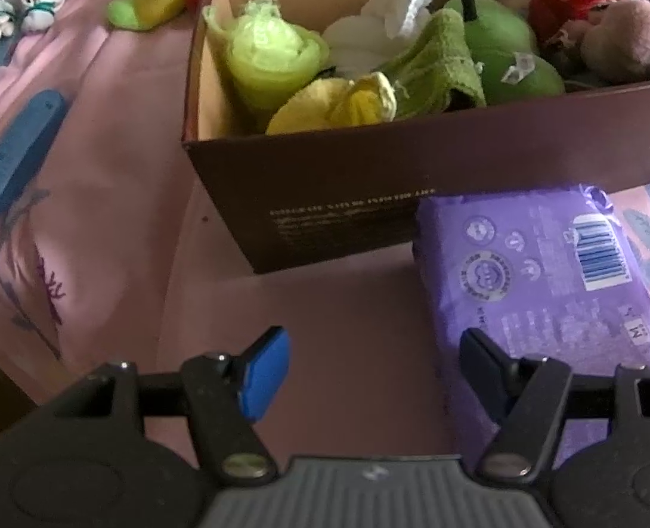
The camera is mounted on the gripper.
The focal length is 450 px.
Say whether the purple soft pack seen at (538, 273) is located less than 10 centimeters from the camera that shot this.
Nope.

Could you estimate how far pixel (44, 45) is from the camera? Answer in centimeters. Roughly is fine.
48 centimeters.

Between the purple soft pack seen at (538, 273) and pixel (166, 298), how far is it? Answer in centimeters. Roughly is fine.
21 centimeters.

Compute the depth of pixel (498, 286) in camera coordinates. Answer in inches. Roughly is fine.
7 inches.

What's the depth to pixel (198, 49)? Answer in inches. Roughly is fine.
8 inches.

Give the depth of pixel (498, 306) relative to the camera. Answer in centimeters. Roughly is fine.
17 centimeters.

